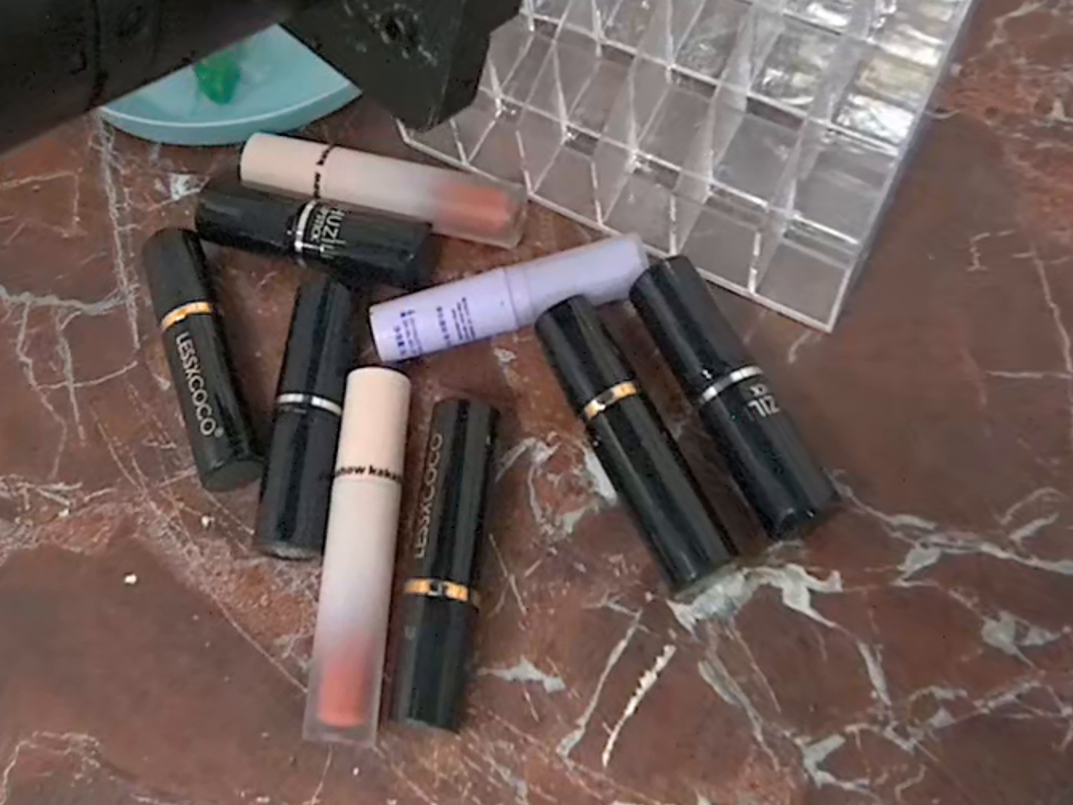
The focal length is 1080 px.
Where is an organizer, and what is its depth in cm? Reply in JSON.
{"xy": [718, 60], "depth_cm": 32.5}
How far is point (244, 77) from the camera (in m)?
0.381
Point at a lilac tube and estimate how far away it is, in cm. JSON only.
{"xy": [484, 306], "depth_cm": 31.2}
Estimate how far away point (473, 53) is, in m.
0.197
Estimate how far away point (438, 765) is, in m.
0.274
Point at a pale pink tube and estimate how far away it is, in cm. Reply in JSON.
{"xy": [365, 500], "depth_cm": 29.2}
